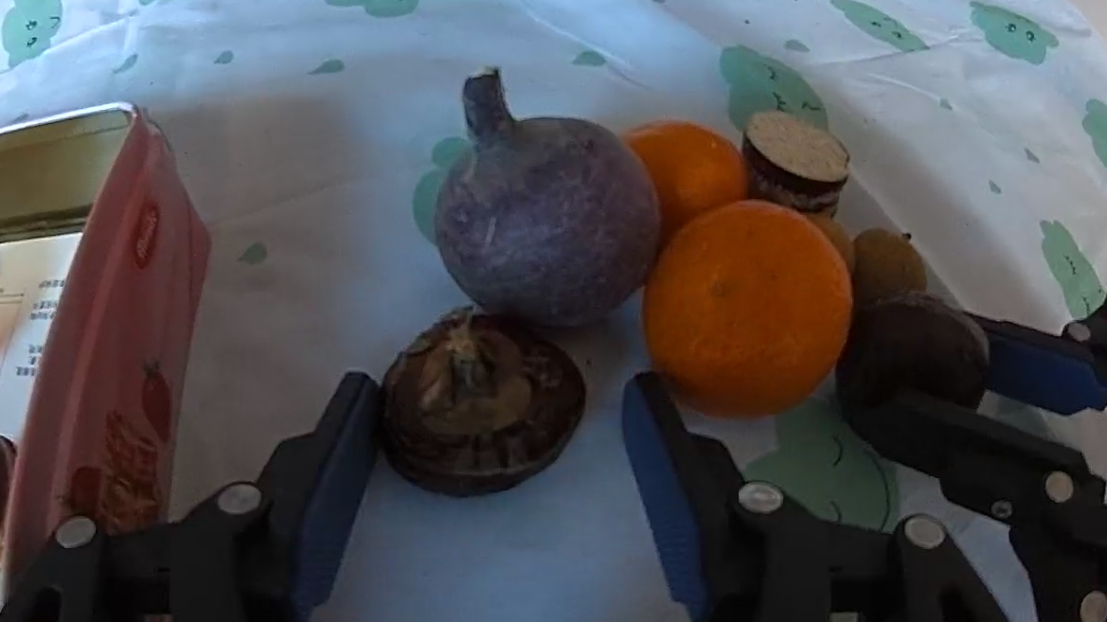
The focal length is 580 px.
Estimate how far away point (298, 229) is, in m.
0.157
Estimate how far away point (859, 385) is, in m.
0.109
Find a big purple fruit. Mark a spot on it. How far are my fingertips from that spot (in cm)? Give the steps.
Where the fingertips would meet: at (501, 392), depth ≈ 13.1 cm
Big purple fruit: at (547, 220), depth ≈ 11.0 cm
Ahead = object depth - fingertip depth = 11.0 - 13.1 = -2.1 cm
Right of the fingertips ≈ 0.9 cm
Down from the fingertips ≈ -3.9 cm
Straight-line distance = √(ahead² + right² + down²) = √((-2.1)² + 0.9² + (-3.9)²) = 4.5 cm
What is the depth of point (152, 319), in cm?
11.4
